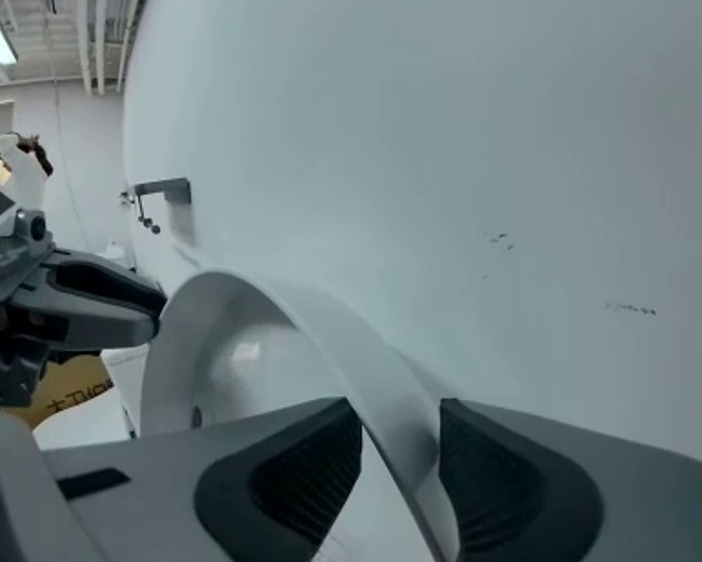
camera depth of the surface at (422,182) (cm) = 14.6
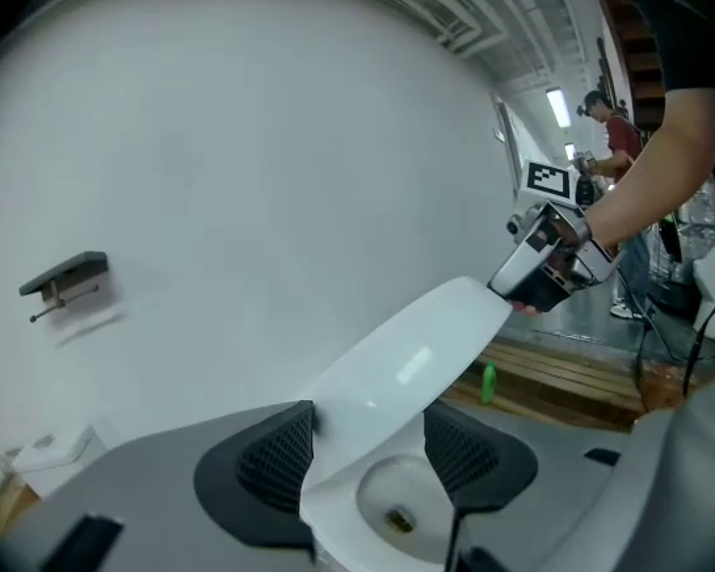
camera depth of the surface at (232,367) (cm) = 50.0
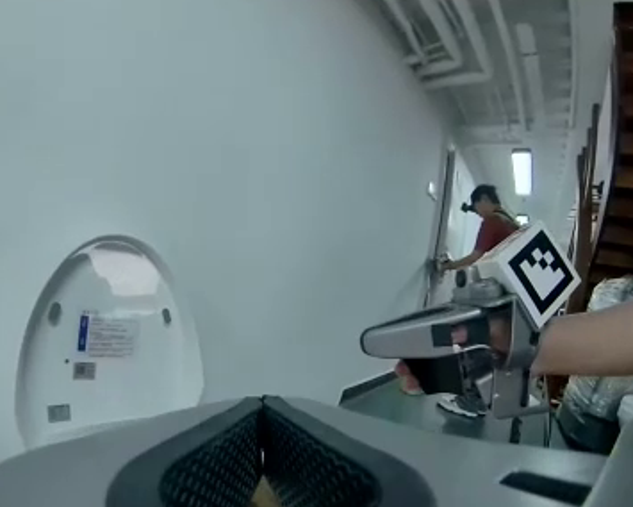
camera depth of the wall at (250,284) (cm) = 88.3
